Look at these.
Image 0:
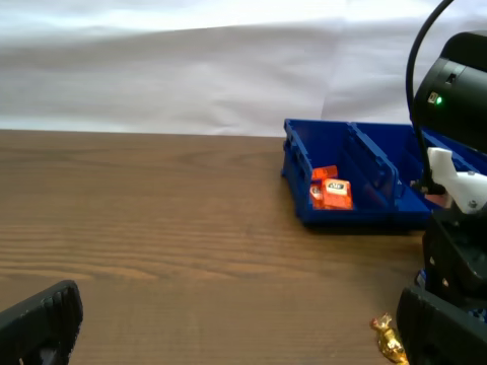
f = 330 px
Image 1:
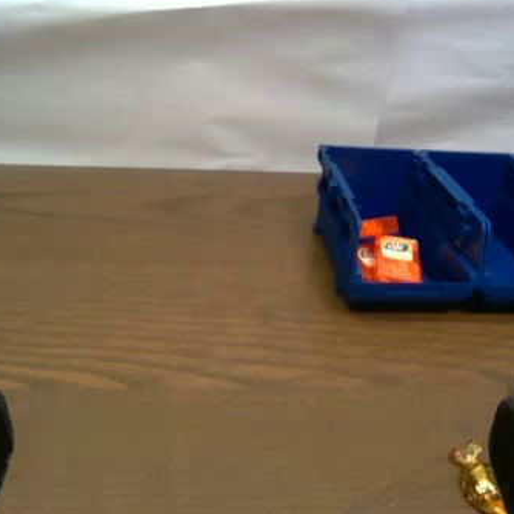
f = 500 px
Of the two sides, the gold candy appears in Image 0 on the right.
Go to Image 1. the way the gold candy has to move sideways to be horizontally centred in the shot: left.
